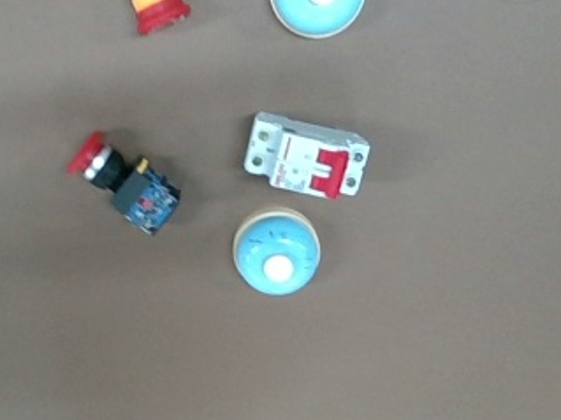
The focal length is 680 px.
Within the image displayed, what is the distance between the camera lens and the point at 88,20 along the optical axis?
1.514ft

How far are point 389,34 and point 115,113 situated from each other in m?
0.199

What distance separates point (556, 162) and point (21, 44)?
0.390 m

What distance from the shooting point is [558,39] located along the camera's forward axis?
48.0 cm

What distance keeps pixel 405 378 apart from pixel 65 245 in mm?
290

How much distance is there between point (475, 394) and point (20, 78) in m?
0.431

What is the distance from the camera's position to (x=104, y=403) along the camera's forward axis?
55.5 cm

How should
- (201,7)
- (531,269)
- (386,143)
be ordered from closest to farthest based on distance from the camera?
(201,7) < (386,143) < (531,269)

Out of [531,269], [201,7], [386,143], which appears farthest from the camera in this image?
[531,269]

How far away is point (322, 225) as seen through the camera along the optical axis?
51.5 cm

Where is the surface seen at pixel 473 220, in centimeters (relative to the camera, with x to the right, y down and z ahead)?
(14.2, 0.8, 51.8)

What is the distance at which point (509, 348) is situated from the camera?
552 mm

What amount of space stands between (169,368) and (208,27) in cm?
27.0

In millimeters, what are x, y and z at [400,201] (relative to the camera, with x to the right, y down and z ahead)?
(87, -6, 512)

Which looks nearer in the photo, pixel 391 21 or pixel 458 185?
pixel 391 21

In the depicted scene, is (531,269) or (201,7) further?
(531,269)

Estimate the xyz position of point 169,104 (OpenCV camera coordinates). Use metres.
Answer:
(-0.080, -0.075, 0.483)

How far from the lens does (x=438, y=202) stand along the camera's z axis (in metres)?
0.513

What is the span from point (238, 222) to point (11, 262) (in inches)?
7.07

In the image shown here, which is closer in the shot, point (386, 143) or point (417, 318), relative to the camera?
point (386, 143)

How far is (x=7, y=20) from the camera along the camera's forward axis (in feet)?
1.504

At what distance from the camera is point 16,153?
0.487m

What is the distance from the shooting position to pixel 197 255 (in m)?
0.518
